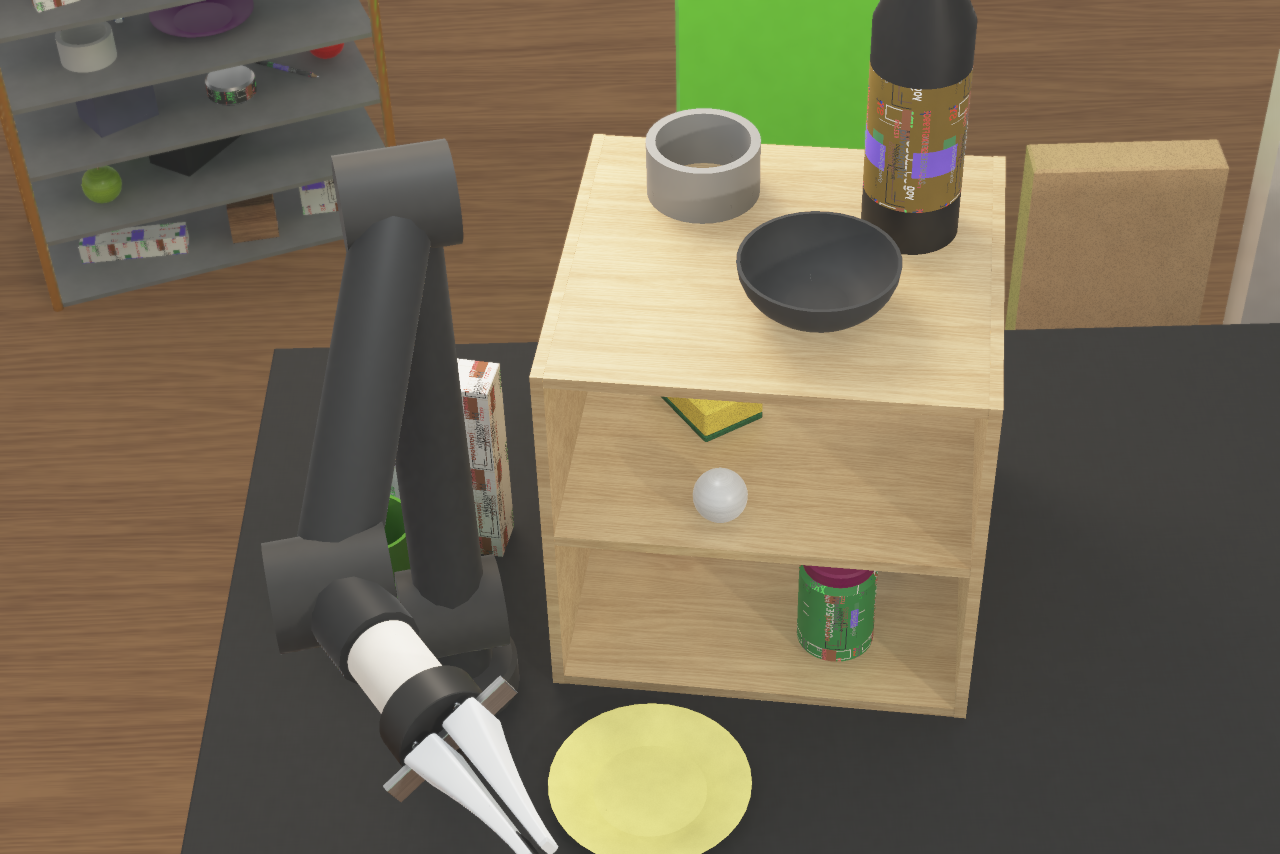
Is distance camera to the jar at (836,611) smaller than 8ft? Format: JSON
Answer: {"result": true}
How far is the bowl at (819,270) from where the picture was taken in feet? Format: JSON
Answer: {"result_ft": 5.3}
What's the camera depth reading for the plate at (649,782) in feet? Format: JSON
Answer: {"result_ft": 5.5}
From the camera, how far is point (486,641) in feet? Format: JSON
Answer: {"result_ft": 5.5}
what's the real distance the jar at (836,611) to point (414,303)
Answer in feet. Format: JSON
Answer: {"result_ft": 1.5}
